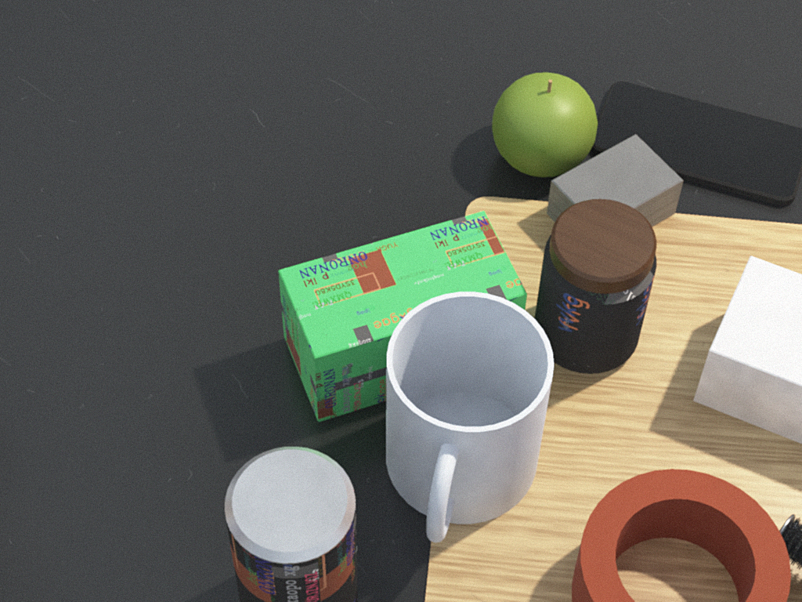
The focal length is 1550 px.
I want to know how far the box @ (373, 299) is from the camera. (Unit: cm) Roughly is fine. 91 centimeters
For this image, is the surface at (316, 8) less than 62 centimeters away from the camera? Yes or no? no
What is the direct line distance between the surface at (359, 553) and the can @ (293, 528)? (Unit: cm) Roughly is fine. 13 centimeters
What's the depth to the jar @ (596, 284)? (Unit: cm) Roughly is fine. 89 centimeters
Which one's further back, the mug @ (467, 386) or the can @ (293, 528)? the mug
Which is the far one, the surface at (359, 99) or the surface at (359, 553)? the surface at (359, 99)
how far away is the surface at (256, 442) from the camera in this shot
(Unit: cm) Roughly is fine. 94 centimeters
